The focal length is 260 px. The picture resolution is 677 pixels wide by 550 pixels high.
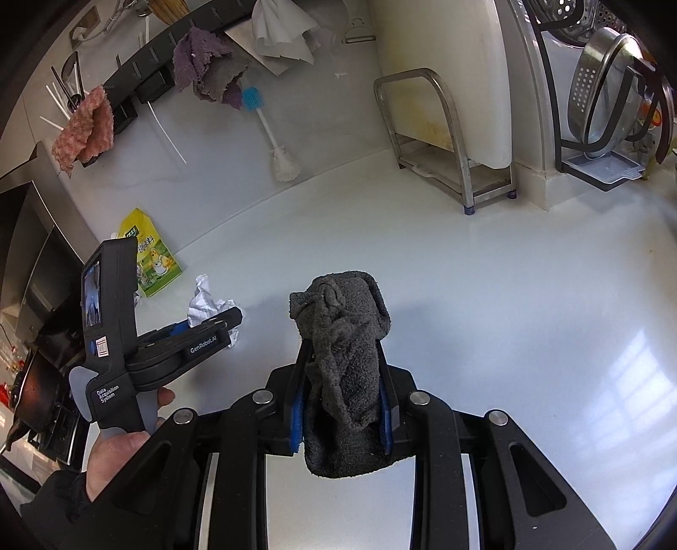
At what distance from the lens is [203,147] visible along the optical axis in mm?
359

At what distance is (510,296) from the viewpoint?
17.5 centimetres

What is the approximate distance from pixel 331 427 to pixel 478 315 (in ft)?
0.48

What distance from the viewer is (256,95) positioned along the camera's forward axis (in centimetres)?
31.0

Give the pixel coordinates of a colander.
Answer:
[600,93]

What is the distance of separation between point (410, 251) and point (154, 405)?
0.26 metres

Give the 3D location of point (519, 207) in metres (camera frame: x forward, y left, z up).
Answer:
(0.240, -0.209, 0.096)

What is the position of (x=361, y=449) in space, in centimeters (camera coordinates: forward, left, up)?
(7.4, -0.7, -5.3)

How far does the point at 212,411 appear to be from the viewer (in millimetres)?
201

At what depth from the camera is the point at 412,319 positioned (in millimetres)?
199

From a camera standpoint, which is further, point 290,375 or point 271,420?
point 290,375

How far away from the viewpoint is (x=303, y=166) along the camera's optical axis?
41.7 centimetres

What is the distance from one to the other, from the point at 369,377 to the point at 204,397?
21.0 cm

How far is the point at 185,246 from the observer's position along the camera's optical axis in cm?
46.5

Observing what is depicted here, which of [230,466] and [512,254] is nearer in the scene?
[230,466]

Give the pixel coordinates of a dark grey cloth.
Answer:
(342, 351)

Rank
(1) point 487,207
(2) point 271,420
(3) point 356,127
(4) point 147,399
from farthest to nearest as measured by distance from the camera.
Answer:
(3) point 356,127, (1) point 487,207, (4) point 147,399, (2) point 271,420

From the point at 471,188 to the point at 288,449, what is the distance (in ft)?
0.93

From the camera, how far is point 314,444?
0.08 m
